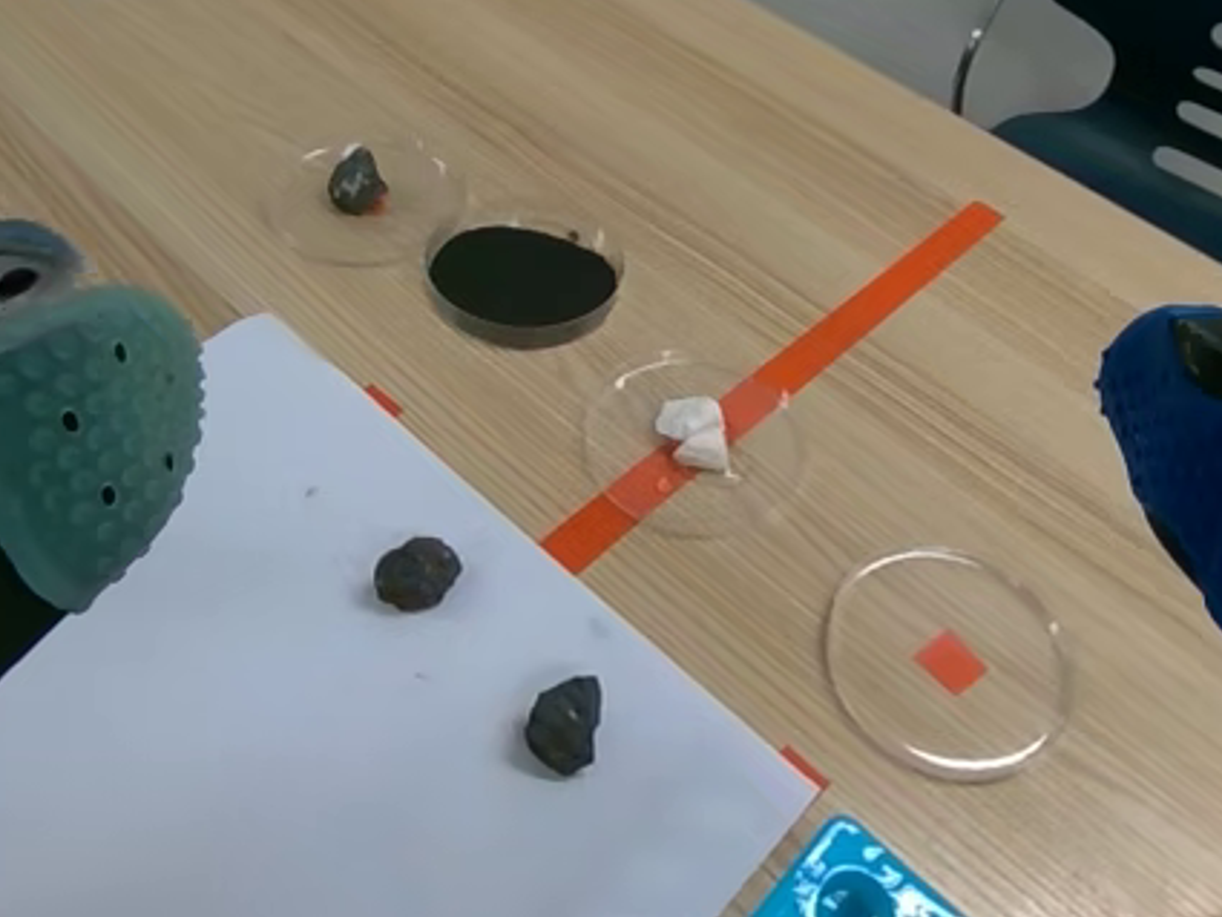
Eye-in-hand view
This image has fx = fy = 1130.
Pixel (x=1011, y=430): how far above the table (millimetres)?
0 millimetres.
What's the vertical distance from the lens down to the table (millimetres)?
363 millimetres.
